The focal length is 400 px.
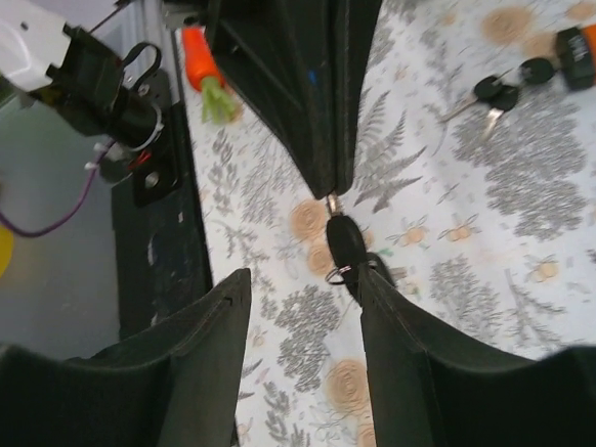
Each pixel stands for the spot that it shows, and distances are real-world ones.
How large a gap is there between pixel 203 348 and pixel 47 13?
41.8cm

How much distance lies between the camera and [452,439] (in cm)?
5.9

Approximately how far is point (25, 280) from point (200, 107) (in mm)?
345

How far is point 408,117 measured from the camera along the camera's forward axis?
0.353 m

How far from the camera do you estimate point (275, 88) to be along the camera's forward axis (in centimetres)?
15.9

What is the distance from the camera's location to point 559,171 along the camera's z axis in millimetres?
282

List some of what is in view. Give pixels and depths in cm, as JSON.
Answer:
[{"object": "orange padlock", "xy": [595, 53], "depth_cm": 27.4}]

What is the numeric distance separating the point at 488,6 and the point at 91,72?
382 mm

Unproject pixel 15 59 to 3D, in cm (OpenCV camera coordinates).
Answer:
(-24.9, -14.5, 36.0)

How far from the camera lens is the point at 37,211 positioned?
0.600m

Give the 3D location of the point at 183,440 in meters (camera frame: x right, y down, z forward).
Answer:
(-0.020, 0.038, 0.071)

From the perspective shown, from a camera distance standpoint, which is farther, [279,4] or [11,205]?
[11,205]

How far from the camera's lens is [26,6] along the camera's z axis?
1.173 feet

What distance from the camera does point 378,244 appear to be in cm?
33.0

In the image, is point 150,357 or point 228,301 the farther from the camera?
point 228,301

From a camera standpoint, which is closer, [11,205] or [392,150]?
[392,150]

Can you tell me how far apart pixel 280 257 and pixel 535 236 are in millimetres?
207

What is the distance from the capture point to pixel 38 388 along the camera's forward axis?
3.9 centimetres
